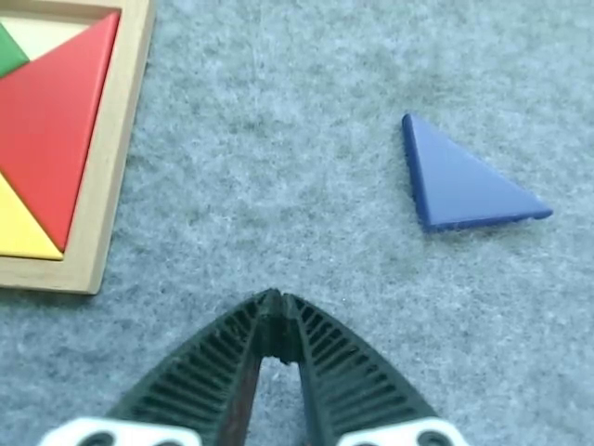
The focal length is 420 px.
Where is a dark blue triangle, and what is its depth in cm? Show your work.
Position in the image: (455, 181)
Edge pixels: (433, 231), (480, 161)
Span in the image = √((480 − 433)² + (231 − 161)²) = 84 px
True span ≈ 3.3 cm
Distance from the camera = focal length × true span / span in the image = 420 × 3.3 / 84 = 16.5 cm
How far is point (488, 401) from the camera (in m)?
0.143
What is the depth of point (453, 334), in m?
0.148
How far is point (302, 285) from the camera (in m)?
0.149
